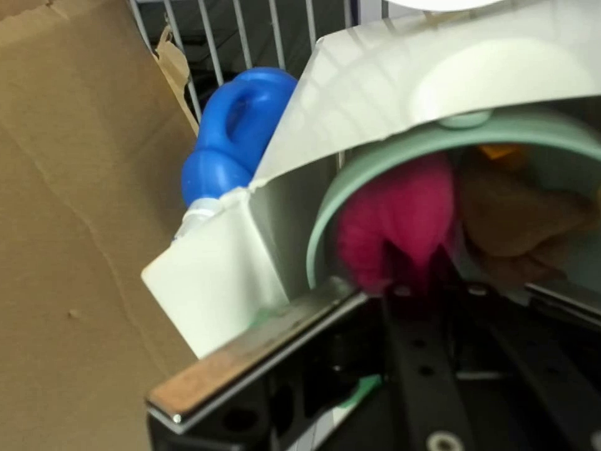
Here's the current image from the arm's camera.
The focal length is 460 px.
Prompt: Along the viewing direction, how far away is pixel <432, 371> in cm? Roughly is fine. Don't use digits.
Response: eight centimetres

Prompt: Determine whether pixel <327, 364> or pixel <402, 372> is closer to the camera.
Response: pixel <402, 372>

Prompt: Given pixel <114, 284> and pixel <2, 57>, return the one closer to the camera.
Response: pixel <2, 57>

